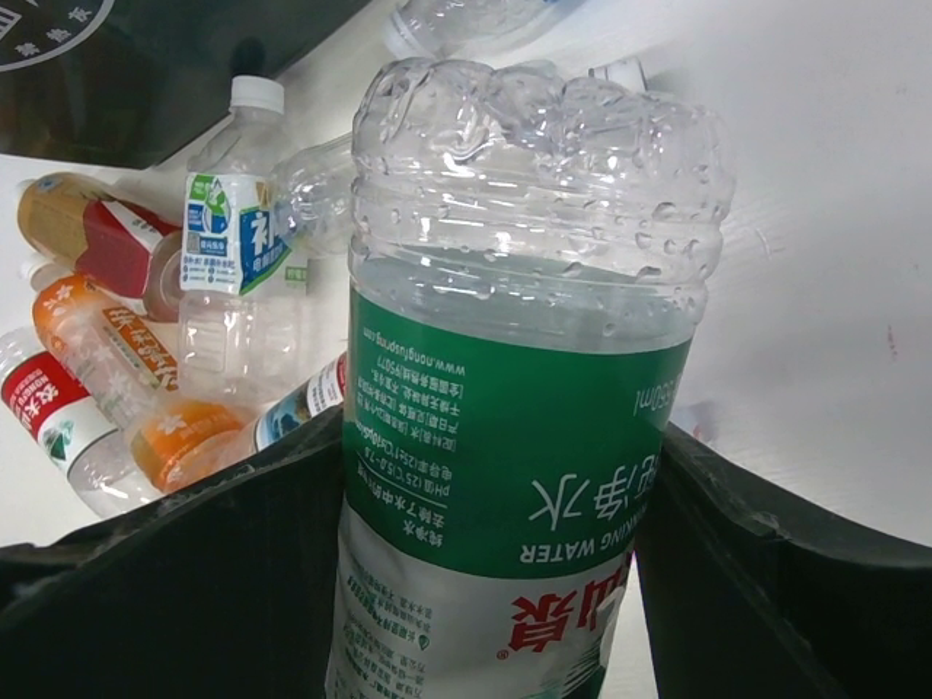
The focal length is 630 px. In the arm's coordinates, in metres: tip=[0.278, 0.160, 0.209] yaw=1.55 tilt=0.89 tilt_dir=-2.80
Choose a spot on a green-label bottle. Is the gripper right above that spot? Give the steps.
Green-label bottle: pixel (538, 175)
Where the gripper would land: (491, 423)
Error right in the picture ≈ 0.026 m
Error up in the picture ≈ 0.048 m
Picture right, in the arm's axes = (cos(yaw), sin(yaw)) = (cos(1.55), sin(1.55)) = (0.021, 1.000)
Picture up, in the arm's axes = (-sin(yaw), cos(yaw)) = (-1.000, 0.021)
Move = error right * picture right + error up * picture up = 0.026 * (0.021, 1.000) + 0.048 * (-1.000, 0.021) = (-0.047, 0.027) m
Goal = tip + move = (0.278, 0.160) + (-0.047, 0.027) = (0.231, 0.187) m
Distance to move = sqrt((-0.047)^2 + 0.027^2) = 0.054 m
Lined up (within 0.02 m)? 0.054 >= 0.02, so no
